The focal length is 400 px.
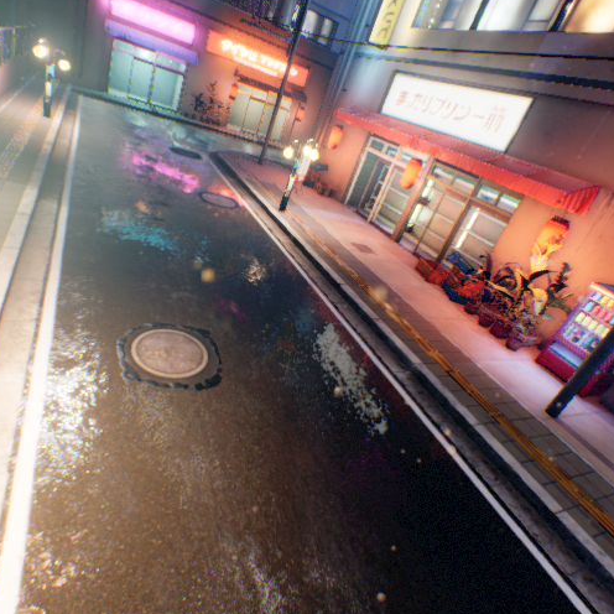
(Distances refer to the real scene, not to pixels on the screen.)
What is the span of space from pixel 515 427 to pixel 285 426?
3.88 m

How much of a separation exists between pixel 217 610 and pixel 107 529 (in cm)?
111

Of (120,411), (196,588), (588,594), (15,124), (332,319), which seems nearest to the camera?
(196,588)

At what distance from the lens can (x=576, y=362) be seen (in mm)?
8546

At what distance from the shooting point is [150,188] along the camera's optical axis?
36.2ft

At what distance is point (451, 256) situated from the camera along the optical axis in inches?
430

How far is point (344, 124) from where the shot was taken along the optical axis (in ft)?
56.2

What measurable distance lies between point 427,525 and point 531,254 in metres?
7.20

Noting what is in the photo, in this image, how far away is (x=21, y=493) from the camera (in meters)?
3.32

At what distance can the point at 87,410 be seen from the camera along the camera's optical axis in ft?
13.8

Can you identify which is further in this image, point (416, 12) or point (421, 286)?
point (416, 12)

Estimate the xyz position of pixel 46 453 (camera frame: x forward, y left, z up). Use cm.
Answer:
(367, 247, -138)

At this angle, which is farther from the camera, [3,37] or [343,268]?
[3,37]

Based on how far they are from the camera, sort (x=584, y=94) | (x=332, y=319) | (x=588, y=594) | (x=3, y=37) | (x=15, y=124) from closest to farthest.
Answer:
(x=588, y=594) < (x=332, y=319) < (x=584, y=94) < (x=15, y=124) < (x=3, y=37)

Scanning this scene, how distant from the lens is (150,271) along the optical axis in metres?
7.13

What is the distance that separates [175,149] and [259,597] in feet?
55.6

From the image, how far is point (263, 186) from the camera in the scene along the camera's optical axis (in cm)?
1504

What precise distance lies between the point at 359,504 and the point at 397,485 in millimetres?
674

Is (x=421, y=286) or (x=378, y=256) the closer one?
(x=421, y=286)

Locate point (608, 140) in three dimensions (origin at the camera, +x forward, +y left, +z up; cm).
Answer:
(917, -674, 377)

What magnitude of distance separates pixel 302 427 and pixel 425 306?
5.76m

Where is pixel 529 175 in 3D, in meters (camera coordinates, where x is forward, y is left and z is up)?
(9.59, -5.23, 3.15)

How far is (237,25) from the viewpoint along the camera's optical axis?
22900 mm
